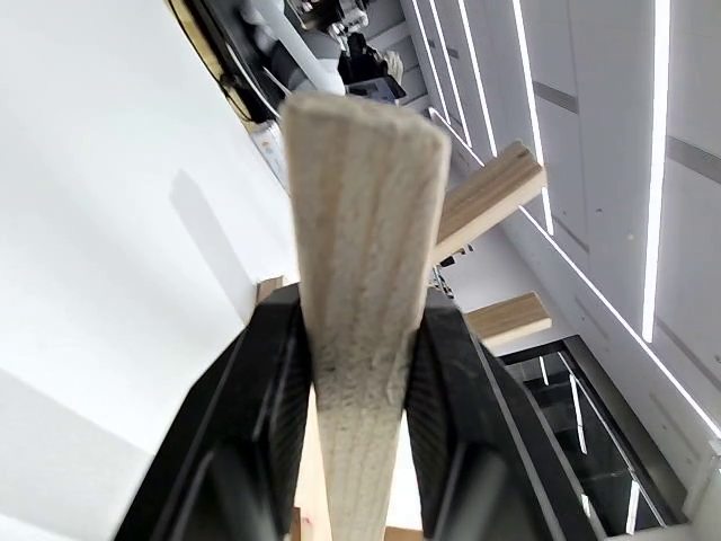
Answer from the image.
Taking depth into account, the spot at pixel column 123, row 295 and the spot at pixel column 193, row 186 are 127 millimeters apart.
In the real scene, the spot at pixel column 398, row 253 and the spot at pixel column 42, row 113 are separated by 222 millimeters, point to point.
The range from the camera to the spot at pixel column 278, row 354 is 64 millimeters.
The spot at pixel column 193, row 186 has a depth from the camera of 276 millimeters.
